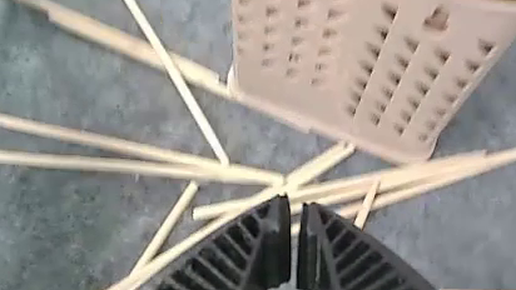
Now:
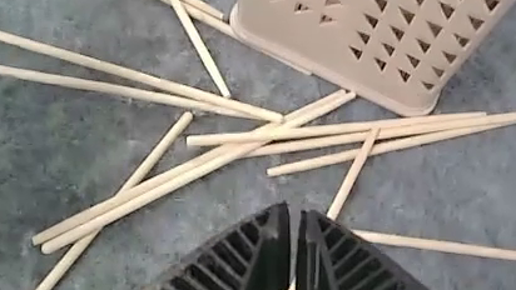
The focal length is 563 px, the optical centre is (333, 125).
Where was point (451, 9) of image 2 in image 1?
[435, 72]
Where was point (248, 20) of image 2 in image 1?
[244, 84]
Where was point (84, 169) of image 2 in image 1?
[100, 249]
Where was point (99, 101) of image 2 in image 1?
[108, 179]
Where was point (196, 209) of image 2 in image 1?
hidden
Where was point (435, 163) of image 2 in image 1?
[436, 210]
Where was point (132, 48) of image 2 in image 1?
[135, 121]
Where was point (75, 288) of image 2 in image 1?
out of view
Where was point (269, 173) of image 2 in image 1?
hidden
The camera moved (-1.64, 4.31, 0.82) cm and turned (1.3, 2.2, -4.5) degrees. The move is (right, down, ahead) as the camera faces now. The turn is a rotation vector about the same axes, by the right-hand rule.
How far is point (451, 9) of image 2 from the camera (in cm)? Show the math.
Match in image 1: (435, 72)
Lens distortion: small
Without the rotation = (435, 72) rotated by (-1.3, -2.2, 4.5) degrees = (416, 92)
Disparity in y = 92 - 9 = 83 px
Pixels from centre = 92 - 125 = -33 px
Depth = (focal length * move down - pixels from centre * move ahead) / disparity = (563 * 4.31 - (-33) * 0.82) / 83 = (2426.53 - (-27.06)) / 83 = 2453.59 / 83 = 29.6 cm
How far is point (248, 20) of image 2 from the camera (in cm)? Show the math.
Match in image 1: (244, 84)
Lens distortion: small
Without the rotation = (244, 84) rotated by (-1.3, -2.2, 4.5) degrees = (225, 89)
Disparity in y = 89 - 20 = 69 px
Pixels from centre = 89 - 125 = -36 px
Depth = (focal length * move down - pixels from centre * move ahead) / disparity = (563 * 4.31 - (-36) * 0.82) / 69 = (2426.53 - (-29.52)) / 69 = 2456.05 / 69 = 35.6 cm
